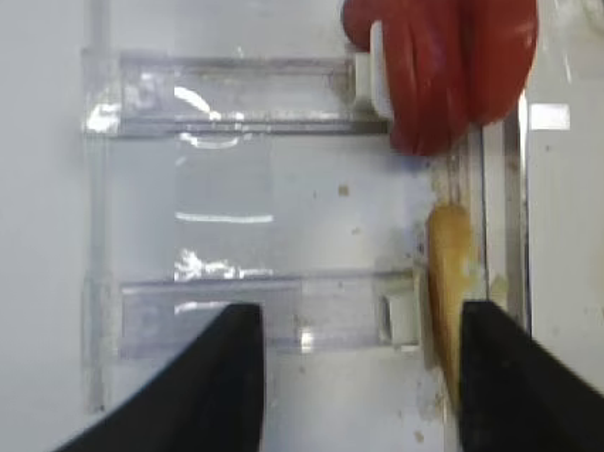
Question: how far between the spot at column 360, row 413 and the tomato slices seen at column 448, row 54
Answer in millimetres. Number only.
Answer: 170

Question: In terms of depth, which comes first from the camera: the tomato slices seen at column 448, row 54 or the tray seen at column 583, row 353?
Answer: tomato slices

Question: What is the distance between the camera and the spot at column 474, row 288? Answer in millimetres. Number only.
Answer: 246

